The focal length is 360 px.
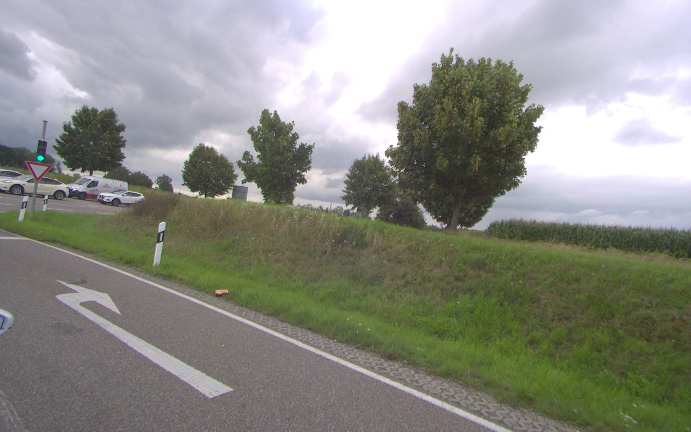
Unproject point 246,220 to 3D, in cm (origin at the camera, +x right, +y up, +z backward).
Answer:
(-352, 17, -1243)

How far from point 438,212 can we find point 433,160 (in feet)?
68.0

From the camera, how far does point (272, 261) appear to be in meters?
9.81

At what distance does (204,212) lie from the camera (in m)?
13.9

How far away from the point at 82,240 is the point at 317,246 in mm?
6980

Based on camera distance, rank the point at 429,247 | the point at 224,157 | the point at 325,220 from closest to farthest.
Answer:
the point at 429,247
the point at 325,220
the point at 224,157

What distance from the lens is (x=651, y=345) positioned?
16.3 ft

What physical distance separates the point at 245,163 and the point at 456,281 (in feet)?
54.2

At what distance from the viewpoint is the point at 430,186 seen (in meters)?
17.4

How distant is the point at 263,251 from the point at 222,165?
55200mm

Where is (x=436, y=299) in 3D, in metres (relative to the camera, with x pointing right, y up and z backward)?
(1.71, -1.38, -6.85)

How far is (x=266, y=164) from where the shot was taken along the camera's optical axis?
20694 mm

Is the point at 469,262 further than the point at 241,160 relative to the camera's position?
No

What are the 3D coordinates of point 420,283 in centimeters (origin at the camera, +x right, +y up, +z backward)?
(153, -117, -745)

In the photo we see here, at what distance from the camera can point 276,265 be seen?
9531 millimetres

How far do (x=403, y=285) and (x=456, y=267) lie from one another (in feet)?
3.82

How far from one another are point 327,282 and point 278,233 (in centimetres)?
370

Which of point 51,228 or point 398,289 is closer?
point 398,289

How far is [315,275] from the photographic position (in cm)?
853

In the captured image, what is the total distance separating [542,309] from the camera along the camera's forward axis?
19.7ft

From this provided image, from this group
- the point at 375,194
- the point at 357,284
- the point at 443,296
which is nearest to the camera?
the point at 443,296

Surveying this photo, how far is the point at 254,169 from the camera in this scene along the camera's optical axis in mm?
21154

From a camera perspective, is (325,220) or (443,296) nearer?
(443,296)
